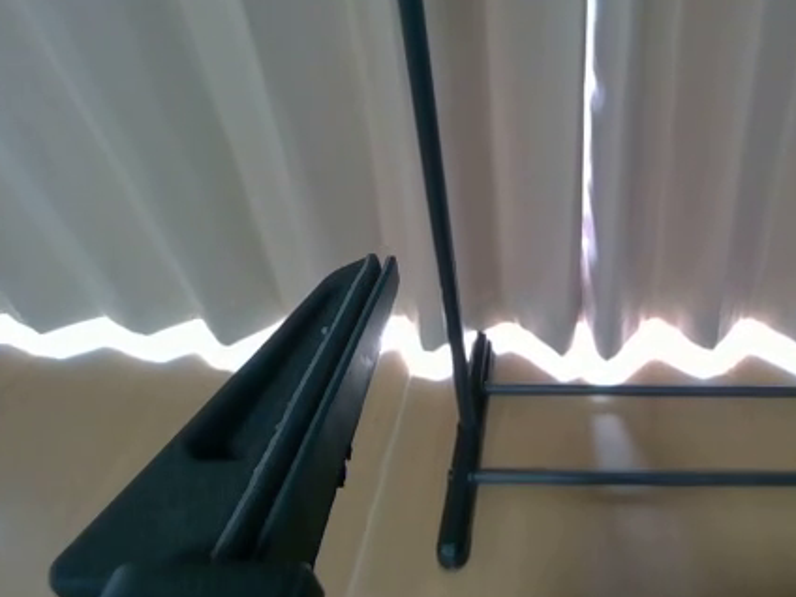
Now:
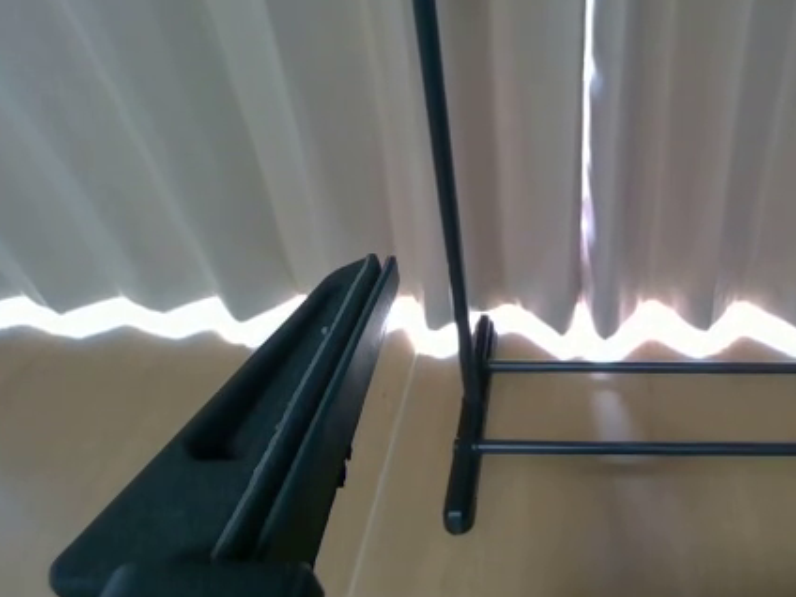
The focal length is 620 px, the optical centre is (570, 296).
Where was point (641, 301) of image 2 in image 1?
[644, 319]
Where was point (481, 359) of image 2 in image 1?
[478, 381]
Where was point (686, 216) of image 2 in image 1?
[690, 234]
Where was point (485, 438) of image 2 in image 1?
[481, 467]
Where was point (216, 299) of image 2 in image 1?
[200, 321]
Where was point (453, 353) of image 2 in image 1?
[448, 376]
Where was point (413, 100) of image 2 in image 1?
[404, 115]
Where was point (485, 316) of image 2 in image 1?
[482, 335]
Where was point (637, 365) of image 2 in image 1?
[640, 388]
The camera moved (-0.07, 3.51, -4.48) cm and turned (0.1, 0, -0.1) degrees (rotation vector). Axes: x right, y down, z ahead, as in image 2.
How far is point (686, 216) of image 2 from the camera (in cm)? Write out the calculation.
Match in image 1: (690, 234)
Lens distortion: small
Corrected for the turn = (690, 234) rotated by (-0.1, 0, 0.1) degrees = (690, 235)
Parallax in y = 235 − 216 = 19 px
Pixels from centre = 235 − 296 = -61 px
Depth = (focal length × move down − pixels from centre × move ahead) ÷ parallax = (620 × 3.51 − (-61) × (-4.48)) ÷ 19 = (2176.2 − 273.28) ÷ 19 = 1902.92 ÷ 19 = 100.2 cm
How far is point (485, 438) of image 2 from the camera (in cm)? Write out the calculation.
Match in image 1: (481, 467)
Lens distortion: small
Corrected for the turn = (481, 467) rotated by (-0.1, 0, 0.1) degrees = (481, 468)
Parallax in y = 468 − 438 = 30 px
Pixels from centre = 468 − 296 = 172 px
Depth = (focal length × move down − pixels from centre × move ahead) ÷ parallax = (620 × 3.51 − 172 × (-4.48)) ÷ 30 = (2176.2 − (-770.56)) ÷ 30 = 2946.76 ÷ 30 = 98.2 cm
